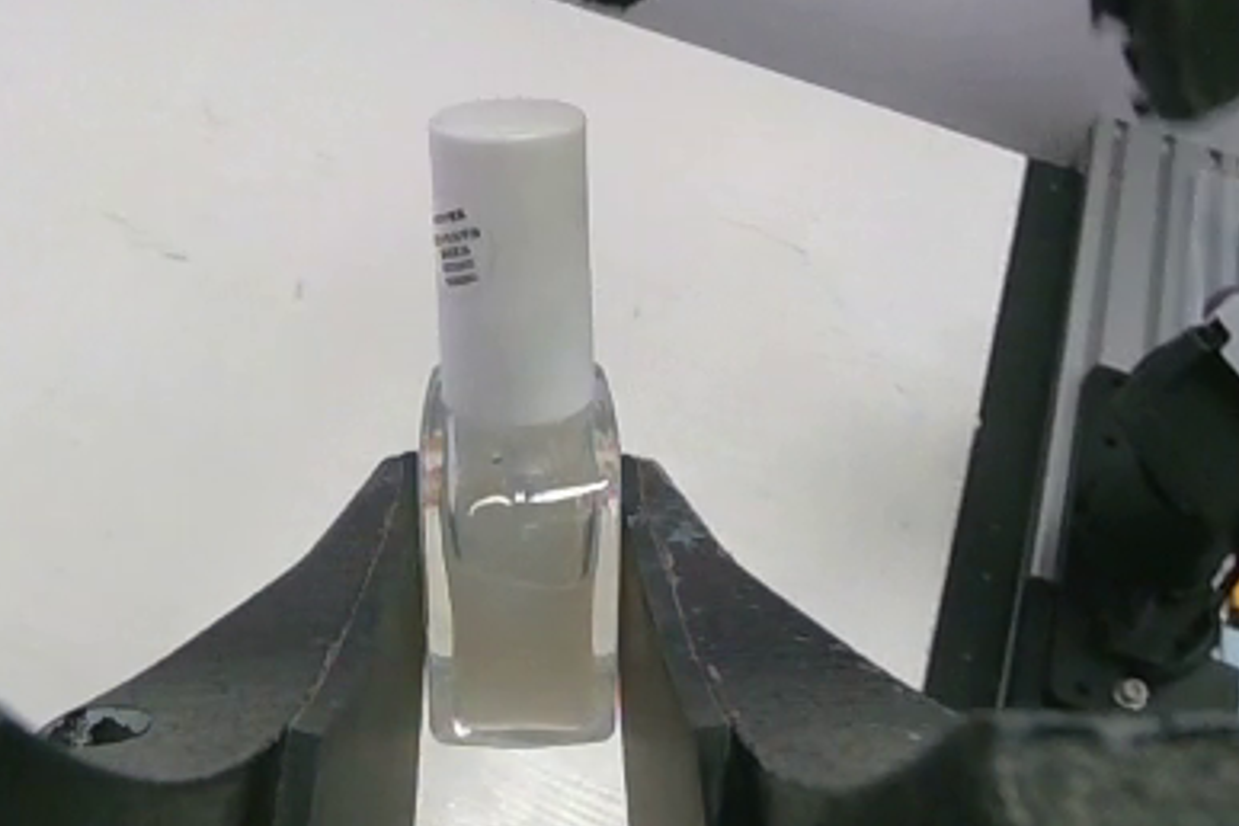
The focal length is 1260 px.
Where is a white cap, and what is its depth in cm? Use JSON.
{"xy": [507, 155], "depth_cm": 11.7}
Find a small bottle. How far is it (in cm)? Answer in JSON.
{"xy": [520, 481], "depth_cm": 12.4}
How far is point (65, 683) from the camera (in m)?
0.513
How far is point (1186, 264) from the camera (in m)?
0.715
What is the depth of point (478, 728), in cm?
13.4
